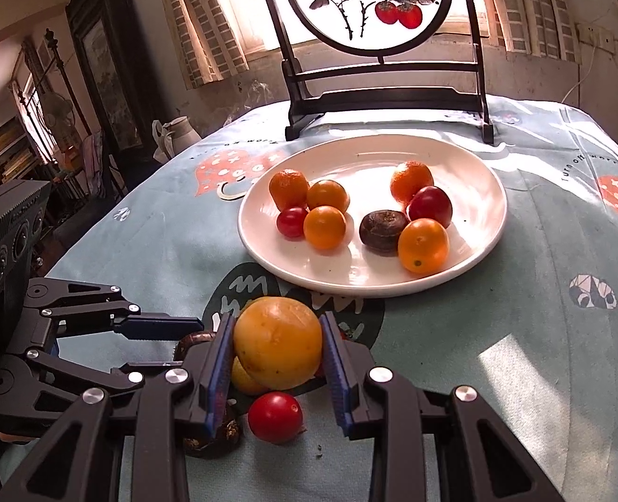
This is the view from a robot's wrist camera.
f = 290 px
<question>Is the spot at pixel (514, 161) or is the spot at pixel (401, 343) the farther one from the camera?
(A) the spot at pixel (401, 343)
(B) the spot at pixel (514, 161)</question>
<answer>(B)</answer>
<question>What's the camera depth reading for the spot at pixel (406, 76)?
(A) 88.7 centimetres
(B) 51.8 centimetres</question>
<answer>(A)</answer>
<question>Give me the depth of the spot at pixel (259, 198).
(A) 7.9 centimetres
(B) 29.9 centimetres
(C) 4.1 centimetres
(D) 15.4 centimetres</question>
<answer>(B)</answer>
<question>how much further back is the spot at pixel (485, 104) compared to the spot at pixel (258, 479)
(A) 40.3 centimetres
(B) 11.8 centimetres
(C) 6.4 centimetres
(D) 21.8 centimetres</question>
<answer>(D)</answer>
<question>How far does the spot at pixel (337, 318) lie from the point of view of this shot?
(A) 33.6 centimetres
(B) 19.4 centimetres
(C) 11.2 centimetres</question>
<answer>(B)</answer>
